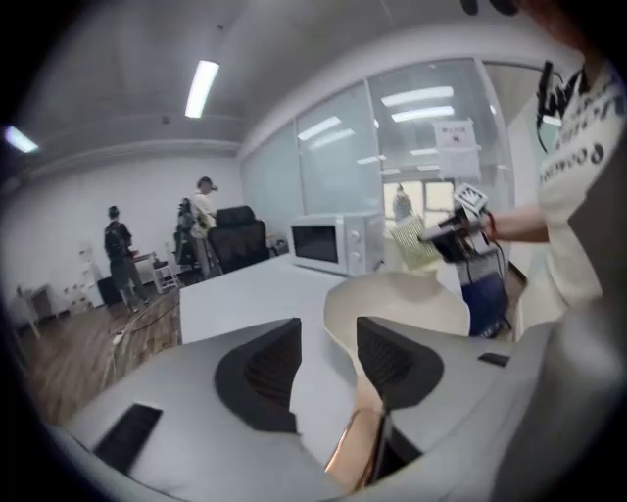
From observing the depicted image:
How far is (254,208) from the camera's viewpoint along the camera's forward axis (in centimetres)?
304.0

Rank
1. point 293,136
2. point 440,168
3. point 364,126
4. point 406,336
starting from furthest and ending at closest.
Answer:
point 293,136, point 364,126, point 440,168, point 406,336

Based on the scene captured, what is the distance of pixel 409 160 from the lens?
1.094m

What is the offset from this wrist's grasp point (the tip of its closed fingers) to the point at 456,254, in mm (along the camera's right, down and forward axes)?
(295, -36, 162)

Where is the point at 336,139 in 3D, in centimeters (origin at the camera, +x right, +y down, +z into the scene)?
(14.5, -122.1, 146.4)

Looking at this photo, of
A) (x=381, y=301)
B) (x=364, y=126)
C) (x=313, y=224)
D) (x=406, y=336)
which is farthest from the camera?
(x=364, y=126)

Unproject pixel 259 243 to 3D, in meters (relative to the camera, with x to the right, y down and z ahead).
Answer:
(-0.609, -0.030, 1.326)

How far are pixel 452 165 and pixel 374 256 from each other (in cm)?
111.3

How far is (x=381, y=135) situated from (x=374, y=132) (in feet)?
0.266

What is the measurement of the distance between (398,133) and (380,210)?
749 mm

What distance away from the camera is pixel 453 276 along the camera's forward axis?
0.518 meters

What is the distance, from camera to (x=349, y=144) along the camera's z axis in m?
1.391

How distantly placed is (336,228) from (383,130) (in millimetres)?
1280

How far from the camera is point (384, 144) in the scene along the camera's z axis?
3.857ft

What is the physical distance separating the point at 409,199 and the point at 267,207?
93.20 inches

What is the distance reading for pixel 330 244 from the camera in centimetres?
61.9

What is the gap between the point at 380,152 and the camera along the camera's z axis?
122.2 cm

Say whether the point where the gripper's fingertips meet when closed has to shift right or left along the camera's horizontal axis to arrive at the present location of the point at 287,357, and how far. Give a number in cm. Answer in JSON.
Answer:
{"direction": "left", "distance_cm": 3.3}

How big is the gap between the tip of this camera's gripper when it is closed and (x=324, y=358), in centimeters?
24.4

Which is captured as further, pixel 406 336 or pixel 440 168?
pixel 440 168

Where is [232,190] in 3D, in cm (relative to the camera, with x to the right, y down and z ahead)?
(-222.5, -137.3, 314.9)

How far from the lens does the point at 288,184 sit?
2.148m

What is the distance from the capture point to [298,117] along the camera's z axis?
66.93 inches

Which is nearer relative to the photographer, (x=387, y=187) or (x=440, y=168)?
(x=440, y=168)

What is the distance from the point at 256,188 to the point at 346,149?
2.157 metres

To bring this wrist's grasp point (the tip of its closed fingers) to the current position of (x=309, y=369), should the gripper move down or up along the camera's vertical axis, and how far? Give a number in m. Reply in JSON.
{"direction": "down", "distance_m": 0.192}
